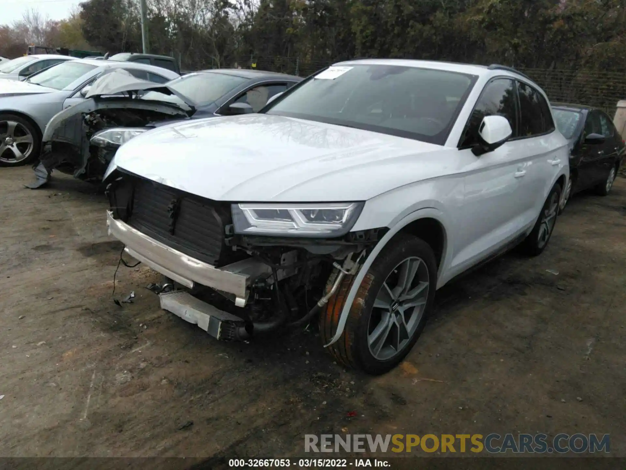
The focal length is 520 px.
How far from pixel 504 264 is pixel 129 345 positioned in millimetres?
3671

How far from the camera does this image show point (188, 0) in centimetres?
2781

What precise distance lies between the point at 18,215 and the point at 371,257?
14.9ft

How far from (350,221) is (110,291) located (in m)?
2.31

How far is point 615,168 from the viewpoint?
9086mm

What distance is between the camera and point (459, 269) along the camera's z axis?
3662 millimetres

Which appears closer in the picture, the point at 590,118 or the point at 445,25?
the point at 590,118

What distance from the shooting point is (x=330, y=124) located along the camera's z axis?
12.0 feet

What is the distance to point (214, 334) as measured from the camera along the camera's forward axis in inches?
110

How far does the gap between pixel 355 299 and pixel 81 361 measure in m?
1.67

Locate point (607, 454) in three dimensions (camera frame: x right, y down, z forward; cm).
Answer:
(151, 113, 268)

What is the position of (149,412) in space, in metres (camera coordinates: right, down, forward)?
(-0.85, 0.92, 2.70)

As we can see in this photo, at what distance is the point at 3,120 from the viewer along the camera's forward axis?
7281 millimetres

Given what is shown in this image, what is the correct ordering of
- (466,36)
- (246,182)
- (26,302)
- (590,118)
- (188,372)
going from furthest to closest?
(466,36) > (590,118) > (26,302) > (188,372) > (246,182)

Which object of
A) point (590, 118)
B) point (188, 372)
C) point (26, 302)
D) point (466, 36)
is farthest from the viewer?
point (466, 36)

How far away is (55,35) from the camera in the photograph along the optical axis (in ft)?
209

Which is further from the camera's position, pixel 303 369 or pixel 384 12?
pixel 384 12

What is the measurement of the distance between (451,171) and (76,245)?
3519mm

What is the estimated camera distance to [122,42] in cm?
3762

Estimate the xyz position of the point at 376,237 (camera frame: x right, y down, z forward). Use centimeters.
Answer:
(31, 1, 258)

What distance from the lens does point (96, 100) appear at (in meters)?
6.02

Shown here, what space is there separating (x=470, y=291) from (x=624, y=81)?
12.3 m

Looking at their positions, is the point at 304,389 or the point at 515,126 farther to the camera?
the point at 515,126
